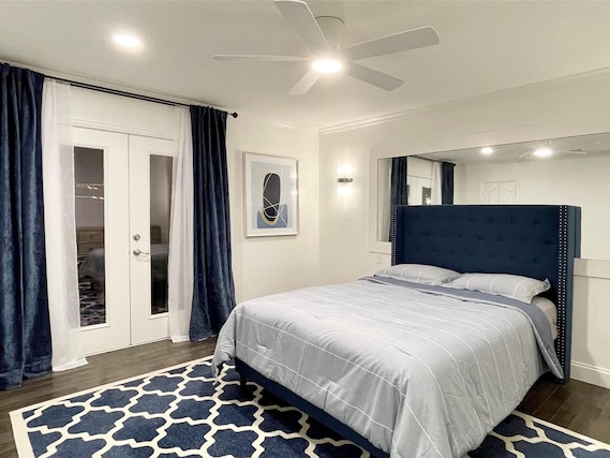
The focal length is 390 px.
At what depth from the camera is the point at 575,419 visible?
8.42 feet

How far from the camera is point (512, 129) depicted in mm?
3535

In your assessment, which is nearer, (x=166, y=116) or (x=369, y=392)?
(x=369, y=392)

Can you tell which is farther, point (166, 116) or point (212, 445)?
point (166, 116)

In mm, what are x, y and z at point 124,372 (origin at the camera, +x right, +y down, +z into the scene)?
(-1536, 1229, 3382)

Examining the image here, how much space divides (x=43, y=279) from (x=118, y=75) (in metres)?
1.86

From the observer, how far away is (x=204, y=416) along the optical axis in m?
2.65

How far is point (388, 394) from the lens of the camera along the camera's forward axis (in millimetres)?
1851

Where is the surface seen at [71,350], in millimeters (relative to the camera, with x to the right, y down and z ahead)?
(-2060, 1070, 3513)

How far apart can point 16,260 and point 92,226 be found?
683 millimetres

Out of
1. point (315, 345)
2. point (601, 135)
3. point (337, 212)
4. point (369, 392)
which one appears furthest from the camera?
point (337, 212)

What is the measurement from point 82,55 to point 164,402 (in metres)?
2.68

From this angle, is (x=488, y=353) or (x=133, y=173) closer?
(x=488, y=353)

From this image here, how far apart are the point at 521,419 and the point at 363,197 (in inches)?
118

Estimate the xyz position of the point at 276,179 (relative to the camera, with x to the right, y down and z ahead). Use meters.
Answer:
(-0.37, -0.64, 5.01)

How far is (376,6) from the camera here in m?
2.19

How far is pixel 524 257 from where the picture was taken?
3418 mm

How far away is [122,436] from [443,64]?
11.3ft

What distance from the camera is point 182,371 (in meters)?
3.39

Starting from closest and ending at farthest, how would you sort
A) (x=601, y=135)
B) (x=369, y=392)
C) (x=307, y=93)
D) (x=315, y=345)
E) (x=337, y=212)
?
1. (x=369, y=392)
2. (x=315, y=345)
3. (x=601, y=135)
4. (x=307, y=93)
5. (x=337, y=212)

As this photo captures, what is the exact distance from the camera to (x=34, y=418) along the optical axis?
8.71 feet

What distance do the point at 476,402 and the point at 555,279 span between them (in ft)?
5.84

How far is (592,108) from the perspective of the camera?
3.07 m
